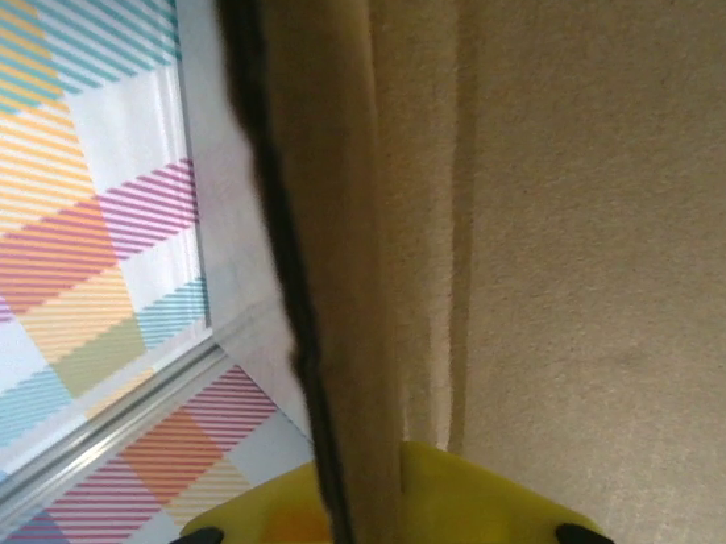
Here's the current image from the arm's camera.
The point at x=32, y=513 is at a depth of 571mm.
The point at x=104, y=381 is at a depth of 579mm.
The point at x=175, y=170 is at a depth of 436mm.
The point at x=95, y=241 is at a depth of 426mm.
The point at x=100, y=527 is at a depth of 577mm.
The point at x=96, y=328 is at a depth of 504mm.
